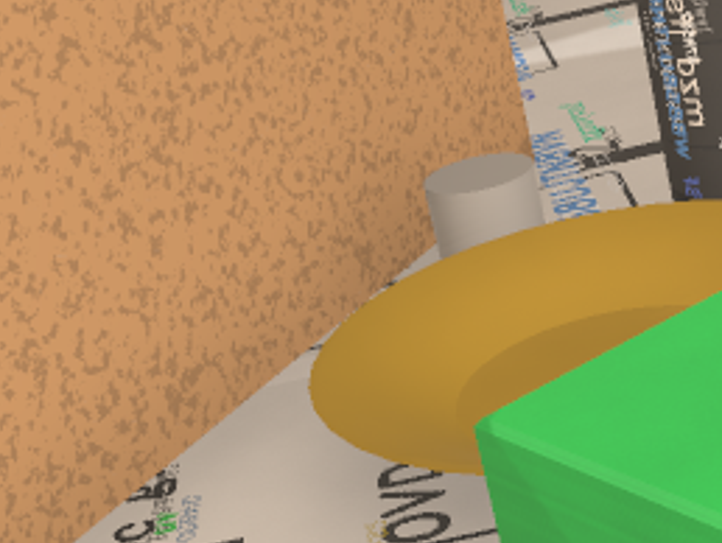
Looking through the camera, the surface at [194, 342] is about 0.436 m away.
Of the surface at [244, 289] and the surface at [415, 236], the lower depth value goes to the surface at [244, 289].
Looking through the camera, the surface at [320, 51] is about 0.480 m away.
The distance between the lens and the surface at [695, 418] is 0.254 m.
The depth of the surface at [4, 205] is 0.382 m.
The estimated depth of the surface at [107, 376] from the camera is 0.410 m.
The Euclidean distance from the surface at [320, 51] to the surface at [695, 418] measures 0.248 m.
